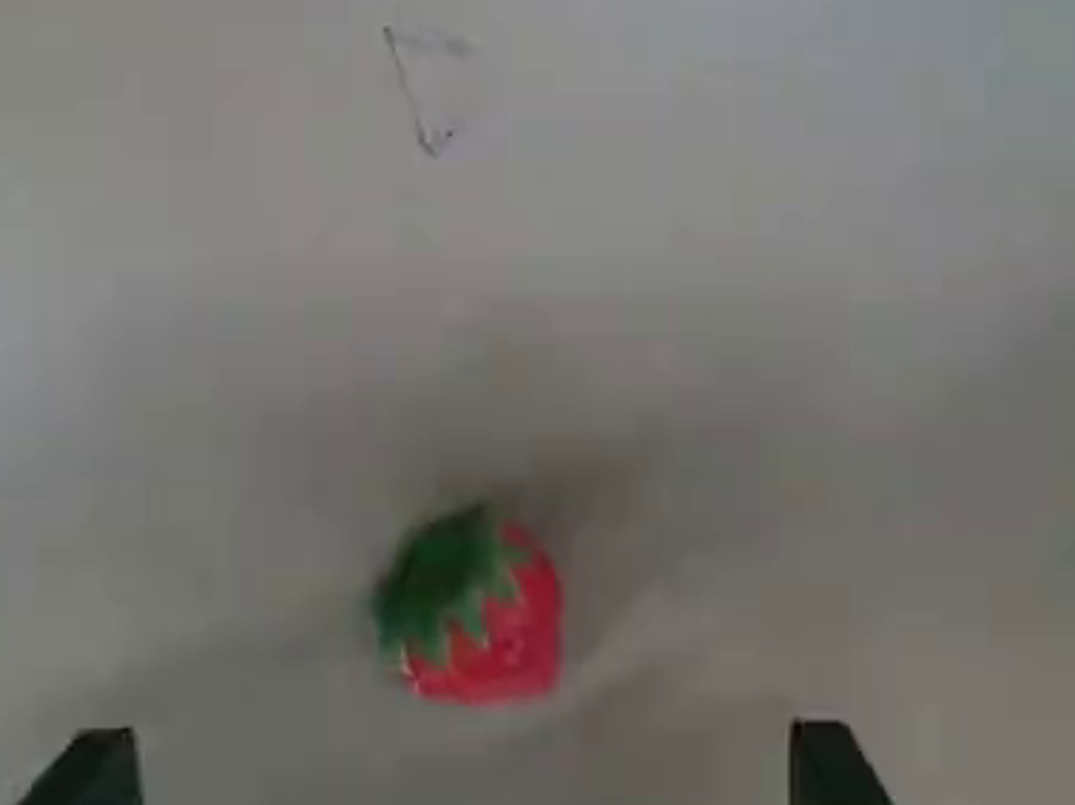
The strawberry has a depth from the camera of 0.18 meters.
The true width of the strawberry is 0.03 meters.
